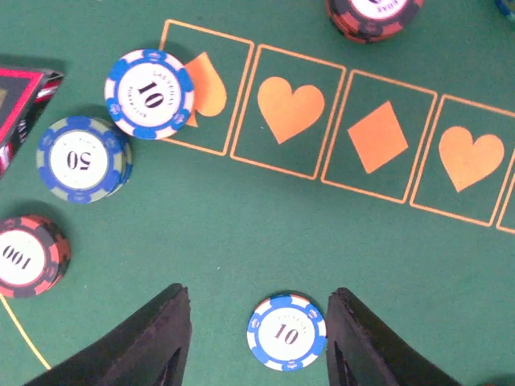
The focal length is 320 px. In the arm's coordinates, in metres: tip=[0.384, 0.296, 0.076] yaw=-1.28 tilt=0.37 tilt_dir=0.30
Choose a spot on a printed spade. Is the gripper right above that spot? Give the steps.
Printed spade: pixel (210, 88)
Where the gripper would land: (262, 250)
Gap right in the picture ≈ -0.024 m
Gap up in the picture ≈ 0.079 m
Picture right, in the arm's axes = (cos(yaw), sin(yaw)) = (cos(-1.28), sin(-1.28)) = (0.287, -0.958)
Picture up, in the arm's axes = (-sin(yaw), cos(yaw)) = (0.958, 0.287)
Move = gap right · picture right + gap up · picture up = -0.024 · (0.287, -0.958) + 0.079 · (0.958, 0.287) = (0.069, 0.046) m
New position = tip + move = (0.384, 0.296) + (0.069, 0.046) = (0.453, 0.342) m
Length of the move = √(0.069² + 0.046²) = 0.083 m
Lined up (within 0.02 m)? 0.083 ≥ 0.02, so no
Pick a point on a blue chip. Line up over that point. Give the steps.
Blue chip: pixel (79, 154)
Where the gripper would land: (262, 250)
Gap right in the picture ≈ -0.084 m
Gap up in the picture ≈ 0.047 m
Picture right, in the arm's axes = (cos(yaw), sin(yaw)) = (cos(-1.28), sin(-1.28)) = (0.287, -0.958)
Picture up, in the arm's axes = (-sin(yaw), cos(yaw)) = (0.958, 0.287)
Move = gap right · picture right + gap up · picture up = -0.084 · (0.287, -0.958) + 0.047 · (0.958, 0.287) = (0.021, 0.094) m
New position = tip + move = (0.384, 0.296) + (0.021, 0.094) = (0.405, 0.390) m
Length of the move = √(0.021² + 0.094²) = 0.096 m
Lined up already (within 0.02 m)? 0.096 ≥ 0.02, so no
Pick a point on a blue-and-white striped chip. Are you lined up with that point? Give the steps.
Blue-and-white striped chip: pixel (149, 92)
Where the gripper would land: (262, 250)
Gap right in the picture ≈ -0.051 m
Gap up in the picture ≈ 0.075 m
Picture right, in the arm's axes = (cos(yaw), sin(yaw)) = (cos(-1.28), sin(-1.28)) = (0.287, -0.958)
Picture up, in the arm's axes = (-sin(yaw), cos(yaw)) = (0.958, 0.287)
Move = gap right · picture right + gap up · picture up = -0.051 · (0.287, -0.958) + 0.075 · (0.958, 0.287) = (0.057, 0.070) m
New position = tip + move = (0.384, 0.296) + (0.057, 0.070) = (0.441, 0.366) m
Length of the move = √(0.057² + 0.070²) = 0.090 m
Lined up (within 0.02 m)? 0.090 ≥ 0.02, so no
